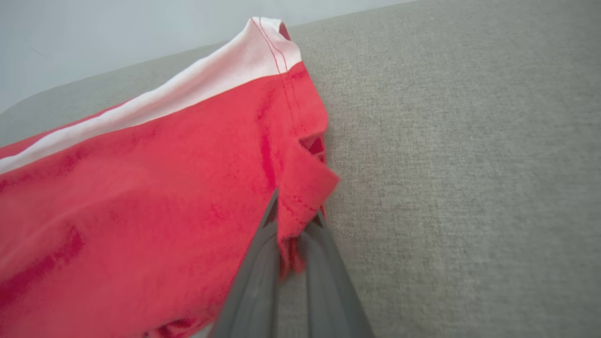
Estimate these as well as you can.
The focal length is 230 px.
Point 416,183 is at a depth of 10 centimetres.
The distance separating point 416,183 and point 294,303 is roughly 7 centimetres.
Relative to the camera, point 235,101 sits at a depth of 16 centimetres.
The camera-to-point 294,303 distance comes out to 9 centimetres.
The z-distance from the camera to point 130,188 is 14 centimetres.
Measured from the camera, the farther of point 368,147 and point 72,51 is point 72,51.
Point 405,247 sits 9 centimetres from the camera.
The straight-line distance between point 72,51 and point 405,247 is 65 centimetres.
